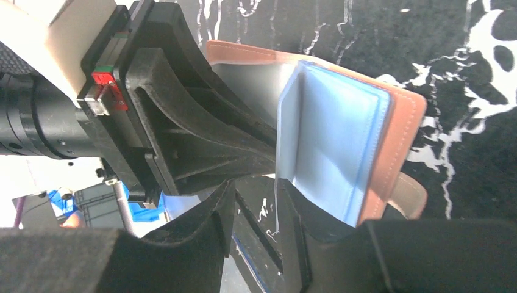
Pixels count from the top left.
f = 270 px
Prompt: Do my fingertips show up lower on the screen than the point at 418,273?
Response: No.

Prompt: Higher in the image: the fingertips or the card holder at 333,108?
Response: In the image, the card holder at 333,108 appears higher than the fingertips.

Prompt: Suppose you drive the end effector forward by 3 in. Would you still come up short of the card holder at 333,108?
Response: no

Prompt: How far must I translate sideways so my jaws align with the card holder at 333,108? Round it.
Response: Roughly 0.04 m right.

